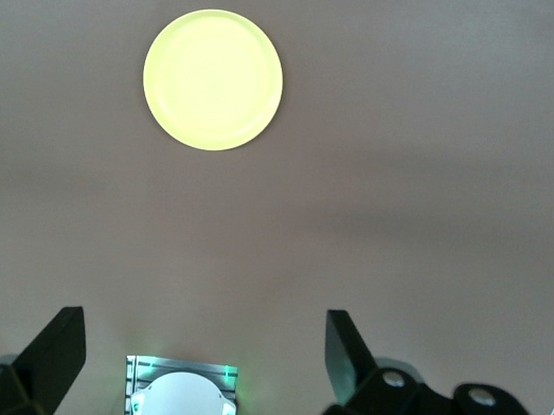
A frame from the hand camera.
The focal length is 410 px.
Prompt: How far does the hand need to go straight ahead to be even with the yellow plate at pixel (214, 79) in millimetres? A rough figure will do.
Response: Estimated 416 mm.

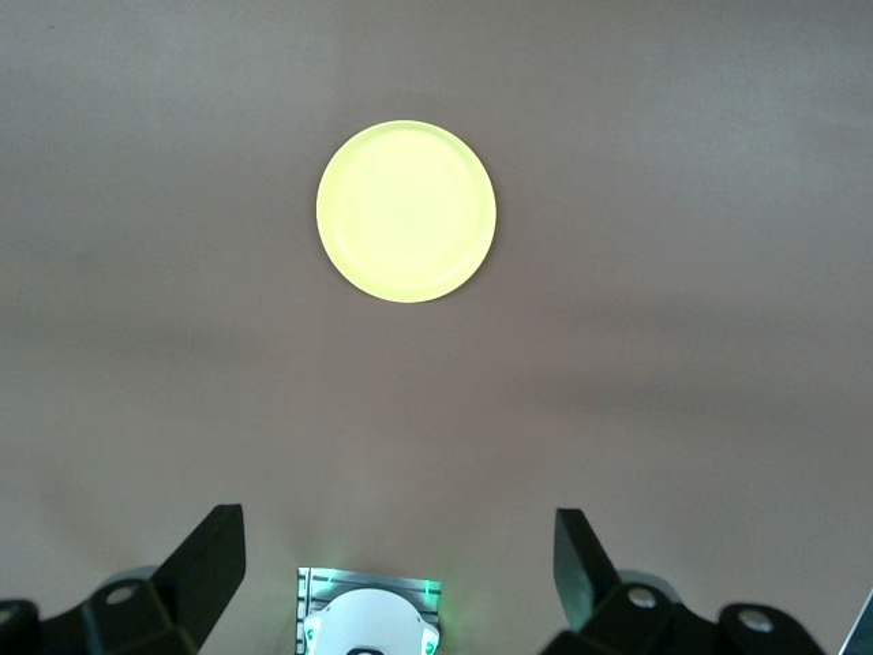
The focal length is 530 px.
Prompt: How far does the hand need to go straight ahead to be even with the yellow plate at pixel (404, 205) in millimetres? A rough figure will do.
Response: Estimated 414 mm.

